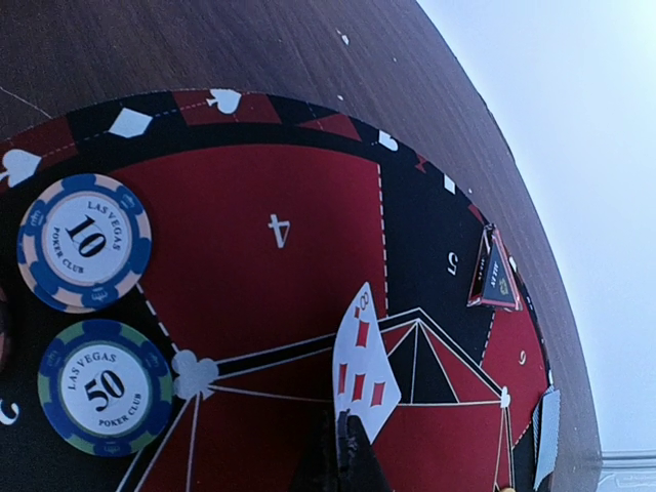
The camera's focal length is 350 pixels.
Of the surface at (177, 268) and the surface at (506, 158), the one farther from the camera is the surface at (506, 158).
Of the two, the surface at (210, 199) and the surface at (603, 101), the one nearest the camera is the surface at (210, 199).
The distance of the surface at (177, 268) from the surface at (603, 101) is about 15.2 inches.
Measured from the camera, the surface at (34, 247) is 2.8 inches away.
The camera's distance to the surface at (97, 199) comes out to 3.4 inches.
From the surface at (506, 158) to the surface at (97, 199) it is 13.5 inches.
